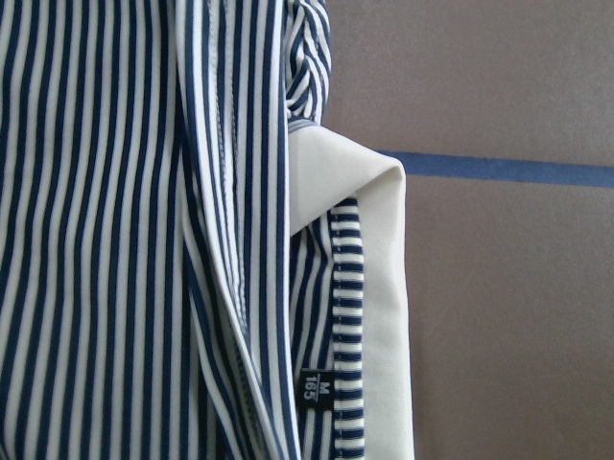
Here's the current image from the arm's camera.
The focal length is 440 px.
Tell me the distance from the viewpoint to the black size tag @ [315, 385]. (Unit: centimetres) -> Depth: 16.2 cm.
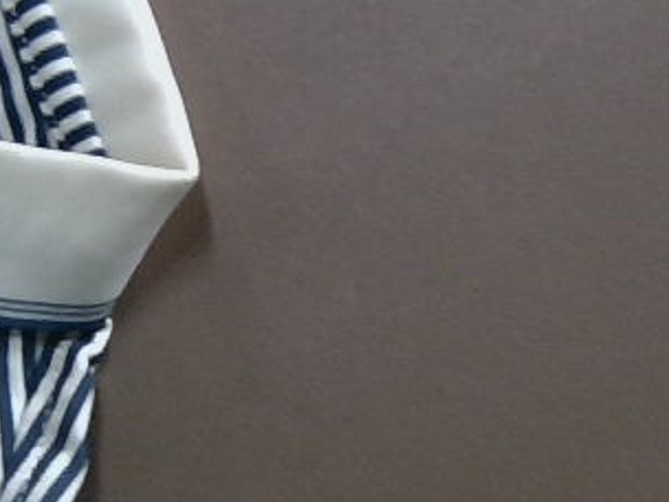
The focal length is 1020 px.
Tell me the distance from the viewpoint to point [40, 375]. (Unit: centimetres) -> Depth: 22.1 cm.
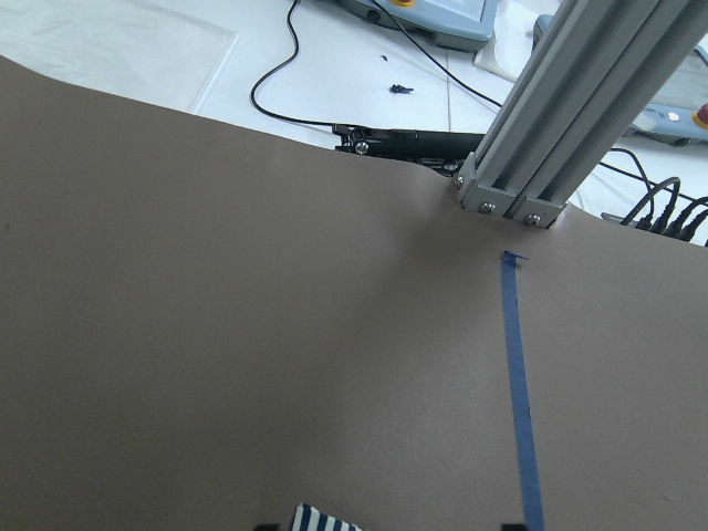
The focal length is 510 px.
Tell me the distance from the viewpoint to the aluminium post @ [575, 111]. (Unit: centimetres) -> Depth: 27.7 cm.
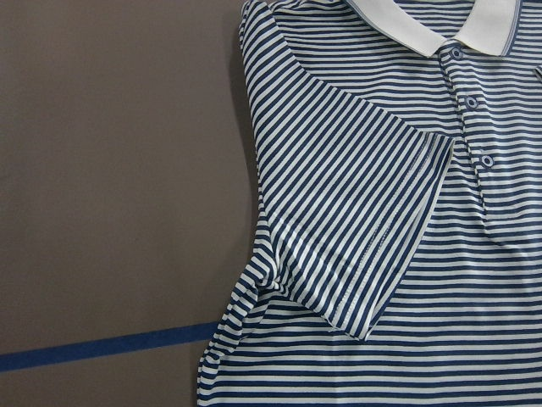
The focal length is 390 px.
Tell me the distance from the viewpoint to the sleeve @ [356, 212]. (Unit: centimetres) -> Depth: 27.7 cm.
